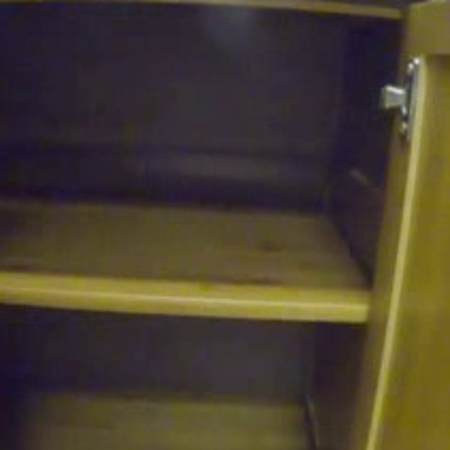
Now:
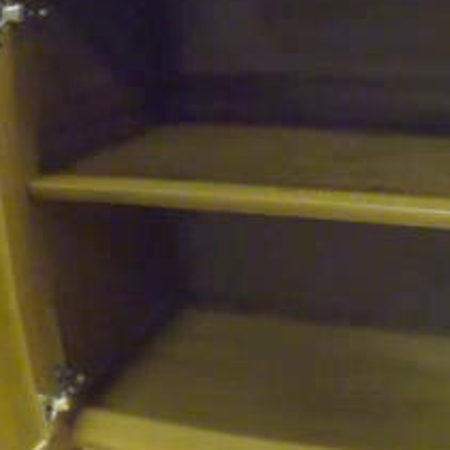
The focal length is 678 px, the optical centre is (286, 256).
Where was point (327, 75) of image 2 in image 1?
[14, 140]
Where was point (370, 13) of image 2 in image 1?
[57, 76]
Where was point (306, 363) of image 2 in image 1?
[4, 432]
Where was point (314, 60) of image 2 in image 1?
[2, 125]
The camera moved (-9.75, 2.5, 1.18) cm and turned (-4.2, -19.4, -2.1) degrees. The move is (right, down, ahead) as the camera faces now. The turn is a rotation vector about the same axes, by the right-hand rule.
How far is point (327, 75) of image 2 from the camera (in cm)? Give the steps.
Same point in image 1: (14, 140)
Lens distortion: too large to triangulate
Depth by eye: about 77.3 cm
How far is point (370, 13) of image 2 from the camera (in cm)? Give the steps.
Same point in image 1: (57, 76)
Lens distortion: too large to triangulate
Depth by eye: about 73.3 cm
